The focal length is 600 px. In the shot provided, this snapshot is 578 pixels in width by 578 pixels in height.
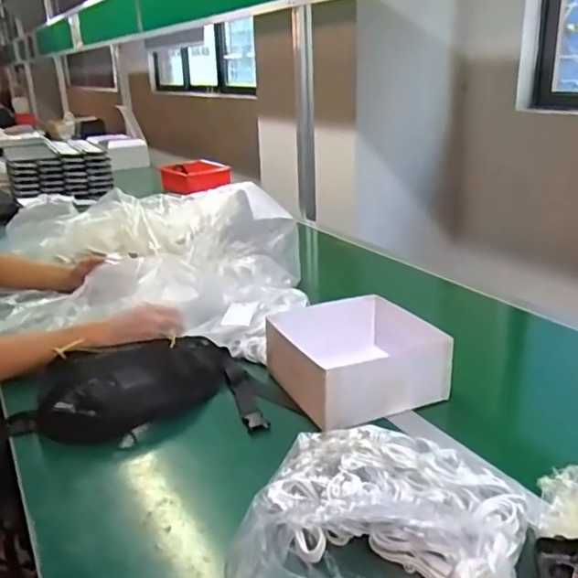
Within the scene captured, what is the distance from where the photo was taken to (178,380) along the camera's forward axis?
2.828 ft

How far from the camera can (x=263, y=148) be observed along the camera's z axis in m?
2.803

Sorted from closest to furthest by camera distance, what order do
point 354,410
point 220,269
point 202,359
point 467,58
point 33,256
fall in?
1. point 354,410
2. point 202,359
3. point 220,269
4. point 33,256
5. point 467,58

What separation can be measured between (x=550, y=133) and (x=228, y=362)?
1897 millimetres

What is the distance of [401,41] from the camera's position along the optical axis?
205.8 cm

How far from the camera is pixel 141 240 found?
141.0cm

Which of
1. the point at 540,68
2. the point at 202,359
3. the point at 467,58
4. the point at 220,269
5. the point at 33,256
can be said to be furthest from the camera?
the point at 467,58

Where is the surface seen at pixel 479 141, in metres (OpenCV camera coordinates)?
(0.784, -0.607, 2.454)

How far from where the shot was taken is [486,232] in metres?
2.608

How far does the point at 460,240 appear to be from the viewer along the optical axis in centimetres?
267.0

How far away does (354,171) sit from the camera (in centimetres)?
213.8

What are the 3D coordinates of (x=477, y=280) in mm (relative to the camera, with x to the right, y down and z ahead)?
(850, -39, 2685)

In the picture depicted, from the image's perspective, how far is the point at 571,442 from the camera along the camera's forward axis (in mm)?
2444

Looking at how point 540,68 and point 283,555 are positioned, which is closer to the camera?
point 283,555

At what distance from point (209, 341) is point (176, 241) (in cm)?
34.4

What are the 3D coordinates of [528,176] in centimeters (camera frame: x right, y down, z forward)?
(97.1, -45.9, 242.4)

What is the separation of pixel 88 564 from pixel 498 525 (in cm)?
40.8

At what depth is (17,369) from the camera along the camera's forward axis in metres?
0.972

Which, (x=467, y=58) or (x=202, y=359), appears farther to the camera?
(x=467, y=58)

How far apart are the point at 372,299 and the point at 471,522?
1.600ft

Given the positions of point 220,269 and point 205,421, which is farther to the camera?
point 220,269

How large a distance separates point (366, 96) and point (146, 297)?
1.362 meters

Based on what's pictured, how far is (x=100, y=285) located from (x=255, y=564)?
0.712 m
